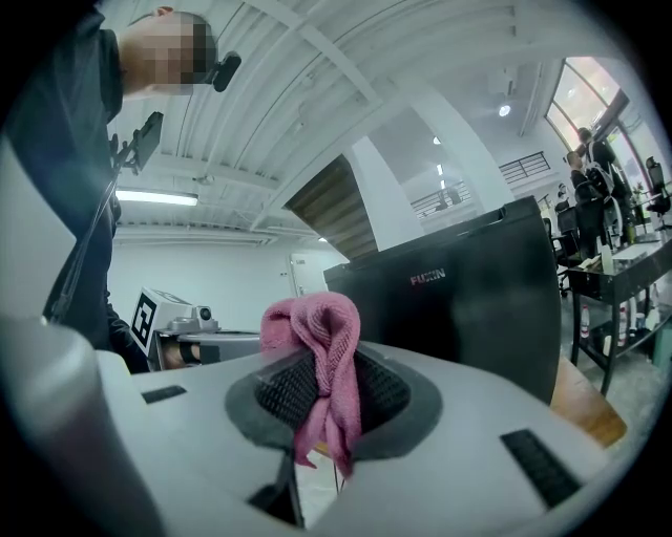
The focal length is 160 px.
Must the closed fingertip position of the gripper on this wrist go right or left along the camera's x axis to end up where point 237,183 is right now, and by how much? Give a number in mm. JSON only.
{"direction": "left", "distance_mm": 1228}

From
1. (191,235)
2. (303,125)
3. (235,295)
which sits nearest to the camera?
(303,125)

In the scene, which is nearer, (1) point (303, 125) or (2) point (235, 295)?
(1) point (303, 125)

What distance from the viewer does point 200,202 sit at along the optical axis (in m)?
1.918

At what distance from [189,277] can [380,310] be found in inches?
128.38

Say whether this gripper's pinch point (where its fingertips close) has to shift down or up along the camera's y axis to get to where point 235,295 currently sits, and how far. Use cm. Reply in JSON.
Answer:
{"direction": "down", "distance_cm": 50.5}

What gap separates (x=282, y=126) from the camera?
135.0cm

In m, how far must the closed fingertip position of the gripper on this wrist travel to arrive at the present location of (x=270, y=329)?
0.039

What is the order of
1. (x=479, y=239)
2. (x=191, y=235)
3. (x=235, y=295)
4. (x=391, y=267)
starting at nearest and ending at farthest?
(x=479, y=239), (x=391, y=267), (x=191, y=235), (x=235, y=295)

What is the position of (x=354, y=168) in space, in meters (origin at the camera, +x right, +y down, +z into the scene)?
(0.231, -1.077, 1.566)

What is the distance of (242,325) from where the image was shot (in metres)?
2.711

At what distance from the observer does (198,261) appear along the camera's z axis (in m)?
2.408

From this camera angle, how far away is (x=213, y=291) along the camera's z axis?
2495mm

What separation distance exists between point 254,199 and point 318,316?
113.70 inches

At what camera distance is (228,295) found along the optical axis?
2683 millimetres

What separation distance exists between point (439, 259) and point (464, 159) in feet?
3.643

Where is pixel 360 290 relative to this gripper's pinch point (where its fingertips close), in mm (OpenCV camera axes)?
(60, -8, 194)

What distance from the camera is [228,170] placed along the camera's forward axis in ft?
5.284

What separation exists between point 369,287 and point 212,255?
3.347m

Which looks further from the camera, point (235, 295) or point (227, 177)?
point (235, 295)

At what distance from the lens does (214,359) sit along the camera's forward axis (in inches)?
4.95

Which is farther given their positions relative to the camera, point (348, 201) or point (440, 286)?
point (348, 201)

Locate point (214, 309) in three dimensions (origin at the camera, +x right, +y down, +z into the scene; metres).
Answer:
(-2.133, 0.781, 2.424)

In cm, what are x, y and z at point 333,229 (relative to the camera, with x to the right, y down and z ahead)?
(0.3, -72.4, 300.7)

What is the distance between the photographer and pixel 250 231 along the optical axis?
293.3 centimetres

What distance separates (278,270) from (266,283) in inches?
18.49

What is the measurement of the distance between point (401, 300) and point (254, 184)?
2.325m
